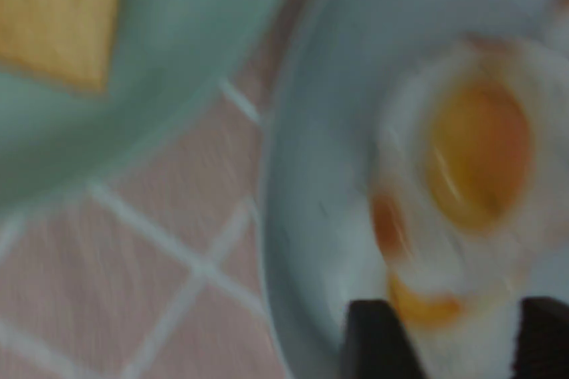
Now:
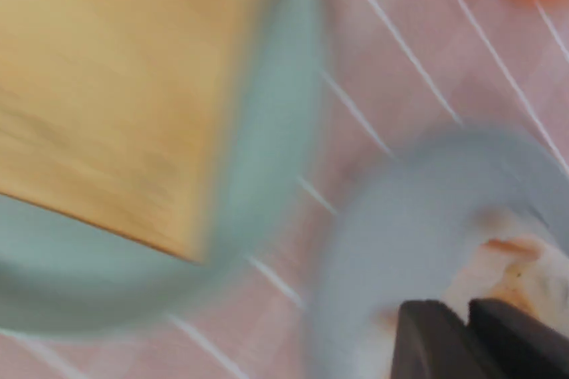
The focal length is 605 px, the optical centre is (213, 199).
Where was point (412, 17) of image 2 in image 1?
out of view
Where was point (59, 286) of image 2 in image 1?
out of view
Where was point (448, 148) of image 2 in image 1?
out of view
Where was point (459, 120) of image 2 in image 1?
out of view
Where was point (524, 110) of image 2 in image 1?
out of view
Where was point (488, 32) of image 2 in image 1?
out of view
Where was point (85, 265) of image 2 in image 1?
out of view
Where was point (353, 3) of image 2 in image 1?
out of view
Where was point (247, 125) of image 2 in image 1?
out of view
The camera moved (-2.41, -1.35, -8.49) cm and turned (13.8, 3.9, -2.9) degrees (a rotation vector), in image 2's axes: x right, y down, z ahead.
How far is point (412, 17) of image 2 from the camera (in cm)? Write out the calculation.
In image 1: out of view, so can't triangulate
Depth ~ 27.4 cm
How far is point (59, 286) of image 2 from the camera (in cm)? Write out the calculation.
In image 1: out of view, so can't triangulate
Depth ~ 20.7 cm
